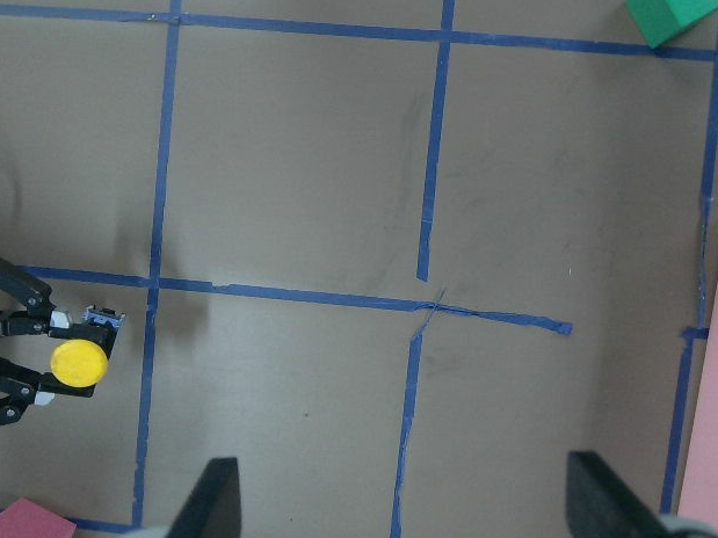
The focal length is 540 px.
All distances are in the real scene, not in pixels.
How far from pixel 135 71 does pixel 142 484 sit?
38.0 cm

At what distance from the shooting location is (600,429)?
18.82 inches

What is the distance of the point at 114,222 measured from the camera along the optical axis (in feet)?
1.616

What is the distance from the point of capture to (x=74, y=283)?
497 millimetres

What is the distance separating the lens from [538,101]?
469 mm

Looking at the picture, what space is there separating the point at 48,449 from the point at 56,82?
34.1 centimetres

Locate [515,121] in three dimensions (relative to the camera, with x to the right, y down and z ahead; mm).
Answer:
(137, -129, 471)

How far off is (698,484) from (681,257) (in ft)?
0.643

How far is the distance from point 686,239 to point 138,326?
0.495 metres

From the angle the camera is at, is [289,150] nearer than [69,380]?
No

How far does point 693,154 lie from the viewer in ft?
1.523

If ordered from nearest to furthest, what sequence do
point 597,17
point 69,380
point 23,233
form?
1. point 69,380
2. point 597,17
3. point 23,233

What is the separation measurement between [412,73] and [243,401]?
0.331 meters

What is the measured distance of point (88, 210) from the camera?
1.618 feet

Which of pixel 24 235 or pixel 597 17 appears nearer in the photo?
pixel 597 17

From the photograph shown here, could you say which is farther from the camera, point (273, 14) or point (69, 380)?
point (273, 14)

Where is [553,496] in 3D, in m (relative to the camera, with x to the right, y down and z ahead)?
(0.175, 0.205, 0.482)

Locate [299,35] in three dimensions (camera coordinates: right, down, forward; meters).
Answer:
(-0.052, -0.207, 0.477)

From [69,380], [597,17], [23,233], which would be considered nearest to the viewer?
[69,380]

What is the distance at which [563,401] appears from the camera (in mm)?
479

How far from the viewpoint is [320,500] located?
49.3 centimetres

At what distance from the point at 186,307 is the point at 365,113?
0.785ft

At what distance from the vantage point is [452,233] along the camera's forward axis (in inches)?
18.81
